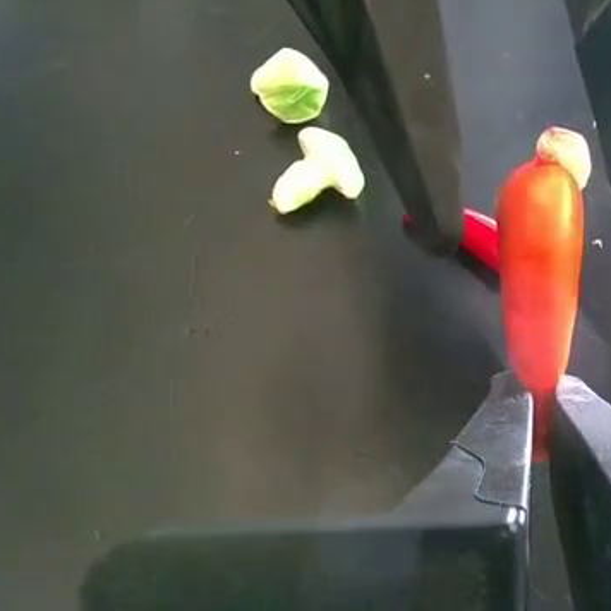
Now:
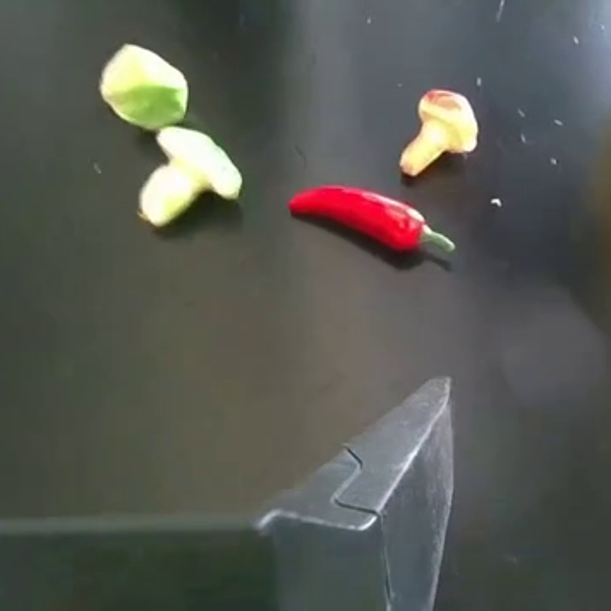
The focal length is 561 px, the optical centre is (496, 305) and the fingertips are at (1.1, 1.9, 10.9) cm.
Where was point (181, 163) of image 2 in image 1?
[315, 160]
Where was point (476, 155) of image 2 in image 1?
[584, 194]
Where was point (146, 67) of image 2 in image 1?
[297, 69]
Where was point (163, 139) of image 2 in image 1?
[304, 136]
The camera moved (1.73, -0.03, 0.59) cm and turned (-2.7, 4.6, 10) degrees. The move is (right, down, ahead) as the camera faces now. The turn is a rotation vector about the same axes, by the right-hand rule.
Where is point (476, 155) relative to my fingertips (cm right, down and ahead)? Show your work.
In image 1: (584, 194)
Lens distortion: small
Without the rotation = (584, 194) rotated by (2.7, -4.6, -10) degrees = (516, 158)
Parallax in x = 516 - 476 = 40 px
Pixels from centre = 516 - 496 = 20 px
Depth = (focal length * move right - pixels from centre * move ahead) / parallax = (561 * 1.73 - 20 * 0.59) / 40 = (970.53 - 11.8) / 40 = 958.73 / 40 = 24.0 cm
Right of the camera = (x - centre x) * depth / focal length = (476 - 496) * 24.0 / 561 = -0.9 cm
Down from the camera = (y - centre y) * depth / focal length = (155 - 305) * 24.0 / 561 = -6.4 cm
Offset = (right, down, depth) - fingertips = (-0.9, -6.4, 24.0) - (1.1, 1.9, 10.9) = (-2.0, -8.3, 13.1) cm
Between the fingers? no
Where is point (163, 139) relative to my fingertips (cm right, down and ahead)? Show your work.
In image 1: (304, 136)
Lens distortion: small
Without the rotation = (304, 136) rotated by (2.7, -4.6, -10) degrees = (219, 143)
Parallax in x = 219 - 163 = 56 px
Pixels from centre = 219 - 496 = -277 px
Depth = (focal length * move right - pixels from centre * move ahead) / parallax = (561 * 1.73 - (-277) * 0.59) / 56 = (970.53 - (-163.43)) / 56 = 1133.96 / 56 = 20.2 cm
Right of the camera: about -12.2 cm
Down from the camera: about -6.0 cm
Offset = (right, down, depth) - fingertips = (-12.2, -6.0, 20.2) - (1.1, 1.9, 10.9) = (-13.3, -7.9, 9.3) cm
Between the fingers? no
